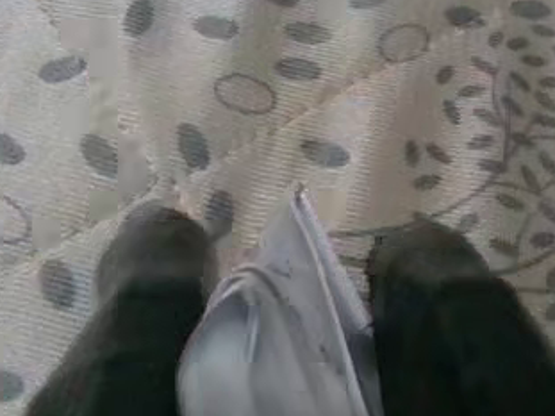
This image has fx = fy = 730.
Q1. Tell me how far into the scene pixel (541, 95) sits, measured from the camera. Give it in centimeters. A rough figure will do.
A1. 15

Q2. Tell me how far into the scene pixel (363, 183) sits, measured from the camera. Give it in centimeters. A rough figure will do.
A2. 13

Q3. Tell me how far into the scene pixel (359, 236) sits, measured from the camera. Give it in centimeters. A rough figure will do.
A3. 13

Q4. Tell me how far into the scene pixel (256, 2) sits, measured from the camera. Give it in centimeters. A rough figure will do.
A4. 14

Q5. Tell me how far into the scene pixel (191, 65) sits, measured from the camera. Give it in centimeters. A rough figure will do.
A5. 13

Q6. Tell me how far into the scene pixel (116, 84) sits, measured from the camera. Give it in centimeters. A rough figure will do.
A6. 13

